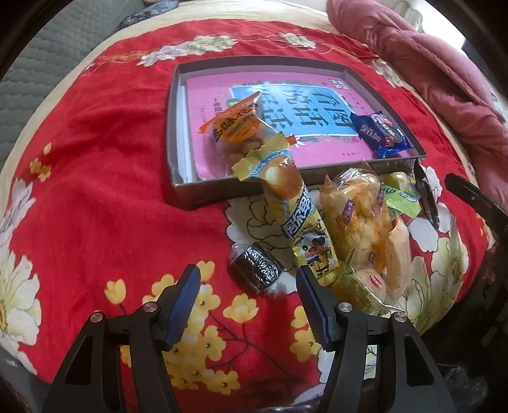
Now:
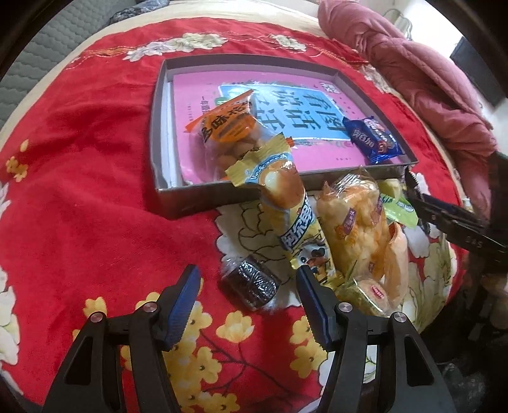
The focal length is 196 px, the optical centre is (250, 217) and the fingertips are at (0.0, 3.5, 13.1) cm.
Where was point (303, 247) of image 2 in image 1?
[304, 235]
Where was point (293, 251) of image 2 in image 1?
[295, 239]
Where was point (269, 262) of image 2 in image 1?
[274, 250]
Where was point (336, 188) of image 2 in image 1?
[337, 182]
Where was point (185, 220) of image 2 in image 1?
[199, 211]
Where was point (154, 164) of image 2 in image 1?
[170, 163]
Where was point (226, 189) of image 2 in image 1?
[235, 183]
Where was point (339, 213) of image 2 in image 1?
[339, 204]
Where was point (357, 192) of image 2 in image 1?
[356, 184]
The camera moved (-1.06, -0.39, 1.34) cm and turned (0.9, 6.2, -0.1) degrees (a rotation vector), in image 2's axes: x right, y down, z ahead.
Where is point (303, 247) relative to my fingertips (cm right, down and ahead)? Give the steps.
Match in image 1: (304, 235)
Lens distortion: small
With the camera's turn undone = (304, 235) rotated by (-0.9, -6.2, 0.1) degrees = (282, 238)
Shift in x = 282 − 303 = -21 px
Pixels from centre = 282 − 250 = 32 px
Depth = (focal length × move right − pixels from centre × move ahead) / shift = (196 × (-1.06) − 32 × 1.34) / (-21) = (-207.76 − 42.88) / (-21) = -250.64 / (-21) = 11.9 cm
Right of the camera ≈ 3.4 cm
Down from the camera ≈ 1.9 cm
Offset = (right, down, depth) − fingertips = (3.4, 1.9, 11.9) − (0.0, 3.5, 13.1) = (3.4, -1.6, -1.2) cm
Between the fingers? no
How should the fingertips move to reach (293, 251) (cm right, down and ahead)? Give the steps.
Match in image 1: (295, 239)
Lens distortion: small
With the camera's turn undone = (295, 239) rotated by (-0.9, -6.2, 0.1) degrees = (273, 242)
Shift in x = 273 − 293 = -20 px
Pixels from centre = 273 − 250 = 23 px
Depth = (focal length × move right − pixels from centre × move ahead) / shift = (196 × (-1.06) − 23 × 1.34) / (-20) = (-207.76 − 30.82) / (-20) = -238.58 / (-20) = 11.9 cm
Right of the camera = (x − centre x) × depth / focal length = (293 − 250) × 11.9 / 196 = 2.6 cm
Down from the camera = (y − centre y) × depth / focal length = (251 − 217) × 11.9 / 196 = 2.1 cm
Offset = (right, down, depth) − fingertips = (2.6, 2.1, 11.9) − (0.0, 3.5, 13.1) = (2.6, -1.4, -1.2) cm
Between the fingers? maybe
